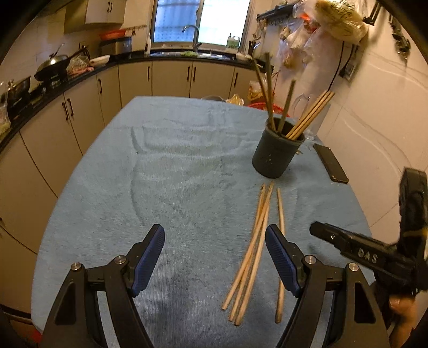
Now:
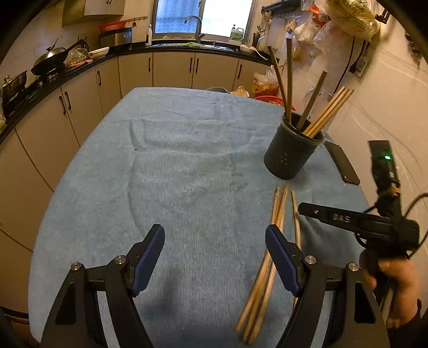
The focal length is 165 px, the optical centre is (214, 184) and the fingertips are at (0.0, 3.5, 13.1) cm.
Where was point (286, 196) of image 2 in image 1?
[271, 192]
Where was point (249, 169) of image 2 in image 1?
[238, 170]
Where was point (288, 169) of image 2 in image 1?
[274, 169]
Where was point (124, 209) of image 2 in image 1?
[127, 202]
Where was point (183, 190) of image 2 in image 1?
[179, 187]
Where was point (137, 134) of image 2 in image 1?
[138, 140]
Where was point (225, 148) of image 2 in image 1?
[217, 152]
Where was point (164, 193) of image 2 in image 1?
[162, 189]
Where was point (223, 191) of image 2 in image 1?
[213, 188]
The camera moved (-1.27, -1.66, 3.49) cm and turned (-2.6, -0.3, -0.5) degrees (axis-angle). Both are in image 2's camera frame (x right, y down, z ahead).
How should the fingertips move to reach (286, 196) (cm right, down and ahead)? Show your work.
In image 1: (271, 192)
Lens distortion: too large to triangulate
Estimated depth ≈ 25.6 cm
Right of the camera ≈ 12.1 cm
Down from the camera ≈ 2.0 cm
From the fingertips = (right, down, depth) − fingertips = (12.1, 2.0, 25.6) − (0.0, 3.5, 13.1) = (12.1, -1.5, 12.5) cm
Would closing now pinch that exact spot? no
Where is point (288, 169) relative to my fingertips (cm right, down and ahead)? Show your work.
In image 1: (274, 169)
Lens distortion: too large to triangulate
Estimated depth ≈ 26.7 cm
Right of the camera ≈ 13.0 cm
Down from the camera ≈ -2.6 cm
From the fingertips = (right, down, depth) − fingertips = (13.0, -2.6, 26.7) − (0.0, 3.5, 13.1) = (13.0, -6.1, 13.6) cm
Would closing now pinch that exact spot? no
